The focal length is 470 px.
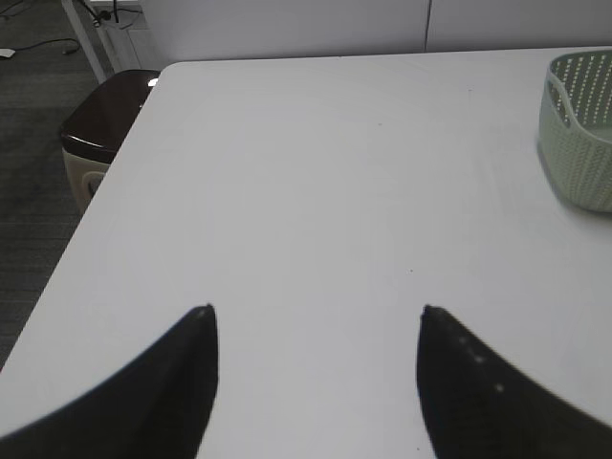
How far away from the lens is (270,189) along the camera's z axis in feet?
1.676

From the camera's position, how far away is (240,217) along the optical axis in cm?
48.6

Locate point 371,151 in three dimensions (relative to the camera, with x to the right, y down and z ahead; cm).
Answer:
(7.5, -7.2, 53.9)

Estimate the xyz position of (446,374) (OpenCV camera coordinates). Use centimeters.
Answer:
(2.9, 3.3, 9.7)

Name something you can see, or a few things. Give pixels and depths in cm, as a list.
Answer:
- dark bin (103, 125): 90.3 cm

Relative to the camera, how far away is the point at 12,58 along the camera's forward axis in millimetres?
2288

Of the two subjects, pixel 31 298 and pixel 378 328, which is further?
pixel 31 298

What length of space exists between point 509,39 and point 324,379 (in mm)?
558

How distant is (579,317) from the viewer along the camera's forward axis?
0.379 m

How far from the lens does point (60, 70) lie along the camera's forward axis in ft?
7.138

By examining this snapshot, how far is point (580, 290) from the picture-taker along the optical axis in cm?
39.6

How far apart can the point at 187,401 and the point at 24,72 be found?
2545 mm

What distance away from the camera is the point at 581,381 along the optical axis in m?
0.345

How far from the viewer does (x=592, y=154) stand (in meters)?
0.415

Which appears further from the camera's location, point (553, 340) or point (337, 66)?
point (337, 66)

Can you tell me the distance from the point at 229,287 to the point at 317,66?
14.98 inches

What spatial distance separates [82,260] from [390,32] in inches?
19.85

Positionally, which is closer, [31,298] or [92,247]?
[92,247]
